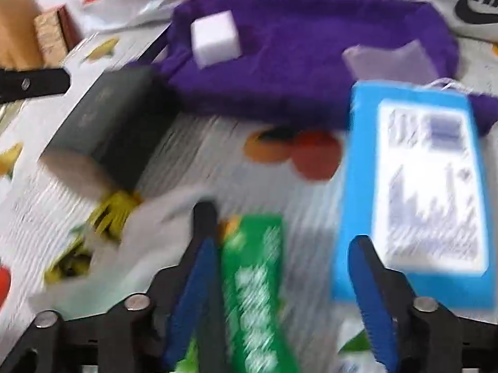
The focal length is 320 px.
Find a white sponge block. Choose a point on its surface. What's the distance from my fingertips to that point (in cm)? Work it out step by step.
Where the fingertips would meet: pixel (282, 247), depth ≈ 12.9 cm
White sponge block: pixel (215, 38), depth ≈ 34.2 cm
Forward = object depth − fingertip depth = 34.2 − 12.9 = 21.3 cm
Right of the fingertips ≈ -7.5 cm
Down from the fingertips ≈ -17.5 cm
Distance = √(forward² + right² + down²) = √(21.3² + (-7.5)² + (-17.5)²) = 28.6 cm
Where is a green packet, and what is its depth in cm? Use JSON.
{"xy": [258, 321], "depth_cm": 15.3}
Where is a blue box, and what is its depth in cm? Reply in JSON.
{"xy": [416, 191], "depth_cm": 16.4}
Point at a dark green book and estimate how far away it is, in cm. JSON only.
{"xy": [107, 124], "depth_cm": 23.1}
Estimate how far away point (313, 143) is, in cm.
27.1
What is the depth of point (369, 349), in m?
0.17
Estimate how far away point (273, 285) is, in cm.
16.4
